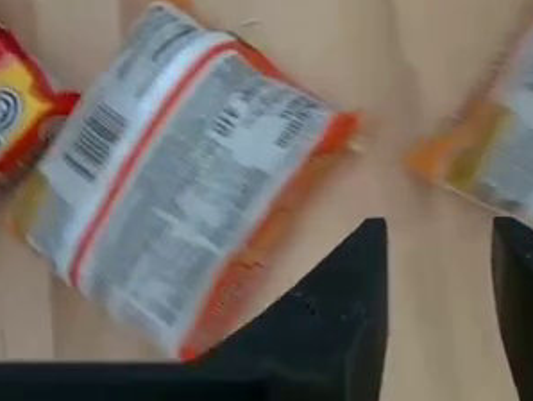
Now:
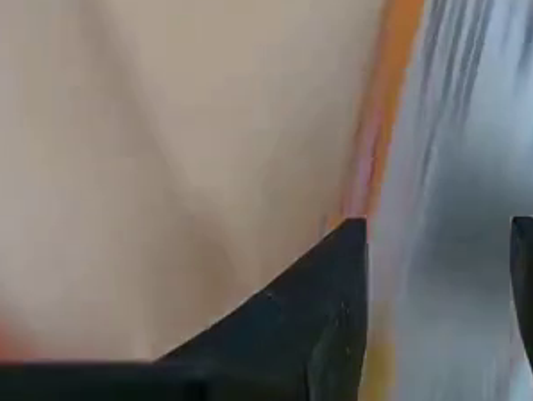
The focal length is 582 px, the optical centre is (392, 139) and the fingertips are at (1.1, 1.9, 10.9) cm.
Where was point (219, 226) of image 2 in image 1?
[417, 81]
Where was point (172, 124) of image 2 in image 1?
[406, 17]
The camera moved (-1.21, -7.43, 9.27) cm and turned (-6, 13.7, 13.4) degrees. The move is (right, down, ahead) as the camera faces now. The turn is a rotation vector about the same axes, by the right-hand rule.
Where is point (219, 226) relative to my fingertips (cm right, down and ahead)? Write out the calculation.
In image 1: (417, 81)
Lens distortion: small
Without the rotation = (417, 81) rotated by (6, -13.7, -13.4) degrees = (255, 29)
Shift in y = 29 − 226 = -197 px
Pixels from centre = 29 − 139 = -110 px
Depth = (focal length × move down − pixels from centre × move ahead) ÷ shift = (582 × (-7.43) − (-110) × 9.27) ÷ (-197) = (-4324.26 − (-1019.7)) ÷ (-197) = -3304.56 ÷ (-197) = 16.8 cm
Right of the camera = (x − centre x) × depth ÷ focal length = (219 − 392) × 16.8 ÷ 582 = -5.0 cm
Down from the camera = (y − centre y) × depth ÷ focal length = (226 − 139) × 16.8 ÷ 582 = 2.5 cm
Offset = (right, down, depth) − fingertips = (-5.0, 2.5, 16.8) − (1.1, 1.9, 10.9) = (-6.1, 0.6, 5.9) cm
Between the fingers? no
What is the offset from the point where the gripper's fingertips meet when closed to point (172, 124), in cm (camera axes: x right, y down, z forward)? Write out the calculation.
In image 1: (406, 17)
Lens distortion: small
Without the rotation = (406, 17) rotated by (6, -13.7, -13.4) degrees = (226, -36)
Shift in y = -36 − 124 = -160 px
Pixels from centre = -36 − 139 = -175 px
Depth = (focal length × move down − pixels from centre × move ahead) ÷ shift = (582 × (-7.43) − (-175) × 9.27) ÷ (-160) = (-4324.26 − (-1622.25)) ÷ (-160) = -2702.01 ÷ (-160) = 16.9 cm
Right of the camera = (x − centre x) × depth ÷ focal length = (172 − 392) × 16.9 ÷ 582 = -6.4 cm
Down from the camera = (y − centre y) × depth ÷ focal length = (124 − 139) × 16.9 ÷ 582 = -0.4 cm
Offset = (right, down, depth) − fingertips = (-6.4, -0.4, 16.9) − (1.1, 1.9, 10.9) = (-7.5, -2.3, 6.0) cm
Between the fingers? no
